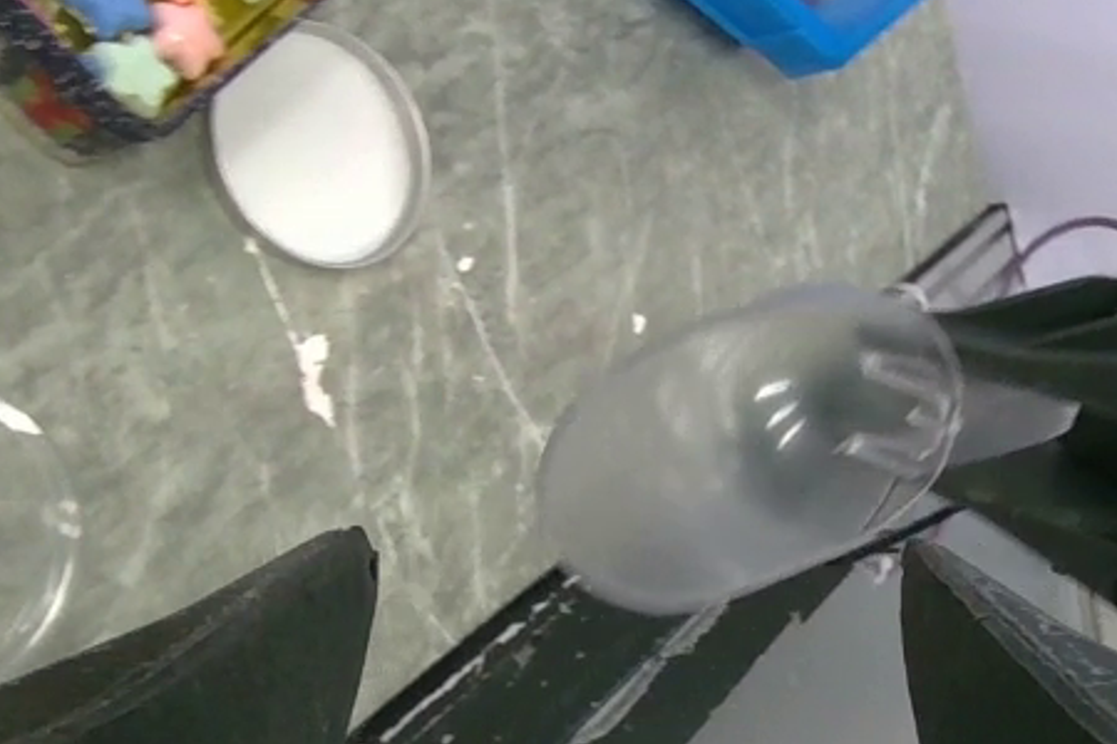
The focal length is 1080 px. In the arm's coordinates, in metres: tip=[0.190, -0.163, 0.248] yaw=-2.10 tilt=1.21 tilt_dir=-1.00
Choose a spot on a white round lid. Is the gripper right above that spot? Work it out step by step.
White round lid: pixel (318, 127)
Spot straight below the gripper: (1, 539)
Error right in the picture ≈ 0.089 m
Error up in the picture ≈ 0.146 m
Picture right, in the arm's axes = (cos(yaw), sin(yaw)) = (cos(-2.10), sin(-2.10)) = (-0.505, -0.863)
Picture up, in the arm's axes = (-sin(yaw), cos(yaw)) = (0.863, -0.505)
Move = error right × picture right + error up × picture up = 0.089 × (-0.505, -0.863) + 0.146 × (0.863, -0.505) = (0.081, -0.151) m
New position = tip + move = (0.190, -0.163) + (0.081, -0.151) = (0.271, -0.314) m
Distance to move = √(0.081² + (-0.151)²) = 0.171 m
Lined up (within 0.02 m)? 0.171 ≥ 0.02, so no
